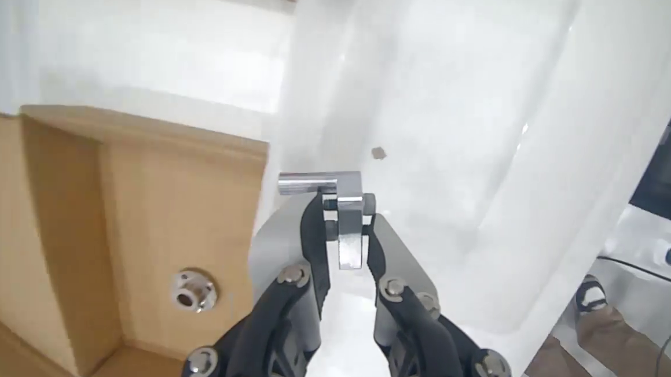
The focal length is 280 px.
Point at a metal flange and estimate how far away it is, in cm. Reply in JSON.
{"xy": [194, 289], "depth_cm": 31.5}
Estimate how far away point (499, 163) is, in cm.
23.9
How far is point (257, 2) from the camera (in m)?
0.21
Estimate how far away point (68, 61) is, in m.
0.24
